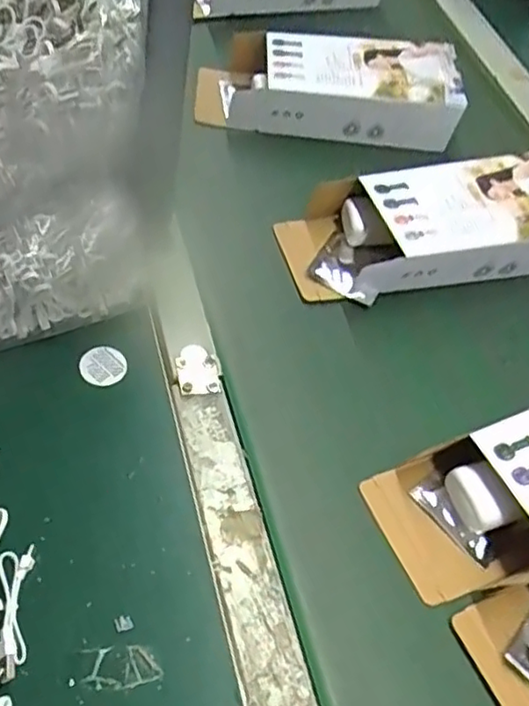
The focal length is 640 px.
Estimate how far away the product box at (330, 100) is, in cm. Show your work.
Endpoints: (196, 81), (467, 100)
Actual size ≈ 27.4 cm
Size in pixels = sqrt((467 - 196)^2 + (100 - 81)^2) = 272 px
Distance from the camera = focal length * actual size / size in pixels = 640 * 27.4 / 272 = 64.5 cm
